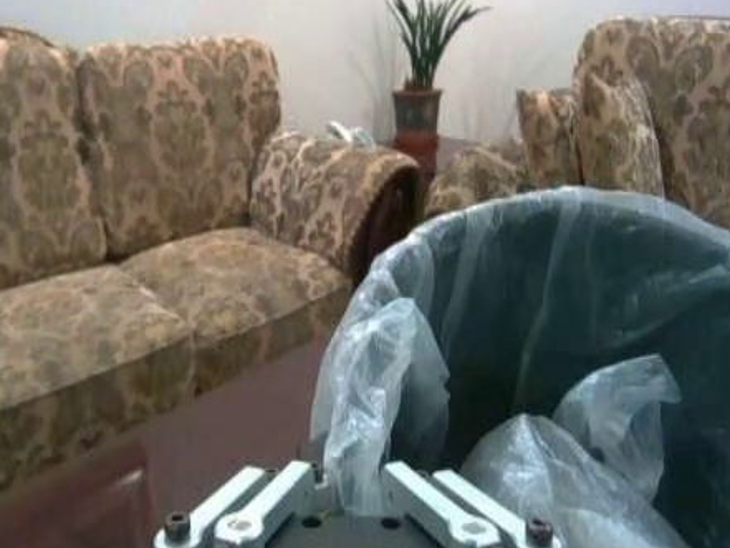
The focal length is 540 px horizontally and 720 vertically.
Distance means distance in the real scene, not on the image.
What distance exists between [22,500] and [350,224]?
3.643 ft

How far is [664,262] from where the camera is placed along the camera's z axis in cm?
27.2

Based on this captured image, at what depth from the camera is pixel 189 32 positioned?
216.6 centimetres

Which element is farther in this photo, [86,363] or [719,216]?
[719,216]

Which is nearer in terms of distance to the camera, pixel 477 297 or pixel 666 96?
pixel 477 297

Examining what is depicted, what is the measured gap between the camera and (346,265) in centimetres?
168.0

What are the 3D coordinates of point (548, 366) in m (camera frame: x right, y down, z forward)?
(0.097, 0.037, 0.298)

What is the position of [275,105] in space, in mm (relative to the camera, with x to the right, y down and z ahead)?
(-362, -505, 2119)

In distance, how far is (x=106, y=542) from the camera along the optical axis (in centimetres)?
69.2

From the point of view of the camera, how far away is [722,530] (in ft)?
0.87

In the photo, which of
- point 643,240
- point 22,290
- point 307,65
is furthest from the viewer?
point 307,65

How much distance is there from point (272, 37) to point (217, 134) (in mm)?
668

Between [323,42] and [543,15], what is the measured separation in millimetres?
1304

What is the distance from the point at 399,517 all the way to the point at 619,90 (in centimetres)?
181.9

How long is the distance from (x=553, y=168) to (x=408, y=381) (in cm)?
155.9

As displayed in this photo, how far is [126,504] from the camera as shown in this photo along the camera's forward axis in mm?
751

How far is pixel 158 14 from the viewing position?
208.2 cm

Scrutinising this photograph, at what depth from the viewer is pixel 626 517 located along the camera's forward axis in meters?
0.23

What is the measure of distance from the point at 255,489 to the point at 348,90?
2.76 m

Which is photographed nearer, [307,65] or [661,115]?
[661,115]

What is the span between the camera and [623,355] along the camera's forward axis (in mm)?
284

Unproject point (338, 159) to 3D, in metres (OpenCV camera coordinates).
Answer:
(-0.095, -0.289, 1.814)

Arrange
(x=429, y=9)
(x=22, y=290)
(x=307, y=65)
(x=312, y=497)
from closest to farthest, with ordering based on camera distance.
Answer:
(x=312, y=497)
(x=22, y=290)
(x=307, y=65)
(x=429, y=9)
